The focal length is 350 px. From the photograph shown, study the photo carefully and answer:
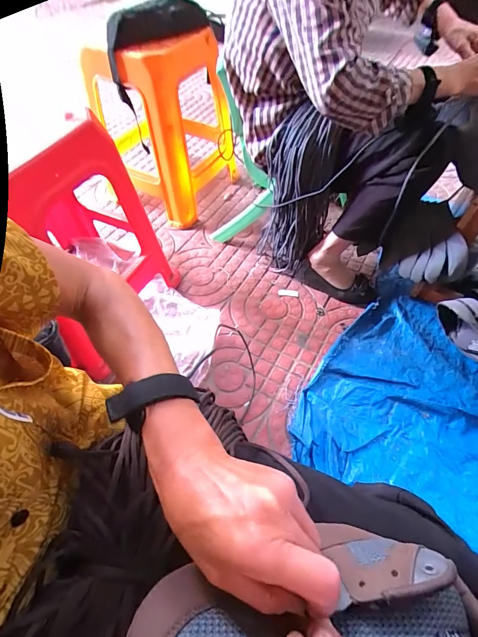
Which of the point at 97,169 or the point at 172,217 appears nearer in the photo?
the point at 97,169

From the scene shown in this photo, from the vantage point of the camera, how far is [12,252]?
0.25 meters

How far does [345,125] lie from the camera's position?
655mm

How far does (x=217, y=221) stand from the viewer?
3.931 ft

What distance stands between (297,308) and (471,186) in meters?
0.48

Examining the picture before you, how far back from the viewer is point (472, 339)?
2.679ft

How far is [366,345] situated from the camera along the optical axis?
0.88 metres

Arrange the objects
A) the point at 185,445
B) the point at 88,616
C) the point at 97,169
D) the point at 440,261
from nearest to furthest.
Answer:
1. the point at 185,445
2. the point at 88,616
3. the point at 97,169
4. the point at 440,261

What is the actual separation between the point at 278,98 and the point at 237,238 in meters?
0.46

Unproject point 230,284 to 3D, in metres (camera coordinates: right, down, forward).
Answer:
(-0.023, -0.099, 0.995)

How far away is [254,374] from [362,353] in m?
0.27

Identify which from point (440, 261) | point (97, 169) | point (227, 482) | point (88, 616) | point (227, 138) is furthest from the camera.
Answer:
point (227, 138)

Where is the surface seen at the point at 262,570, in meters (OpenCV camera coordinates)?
(0.011, 0.124, 0.170)

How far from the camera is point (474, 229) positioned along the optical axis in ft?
2.48

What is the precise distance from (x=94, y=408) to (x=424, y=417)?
70.9 centimetres

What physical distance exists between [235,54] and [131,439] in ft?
2.47

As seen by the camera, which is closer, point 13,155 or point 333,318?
point 333,318

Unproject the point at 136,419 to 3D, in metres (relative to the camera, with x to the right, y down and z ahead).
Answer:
(-0.075, 0.074, 0.253)

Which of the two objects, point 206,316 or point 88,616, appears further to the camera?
point 206,316

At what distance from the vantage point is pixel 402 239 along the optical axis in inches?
37.65

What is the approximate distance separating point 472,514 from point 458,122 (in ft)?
2.45

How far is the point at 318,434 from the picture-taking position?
0.74 metres

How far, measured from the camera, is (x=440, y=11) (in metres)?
0.72
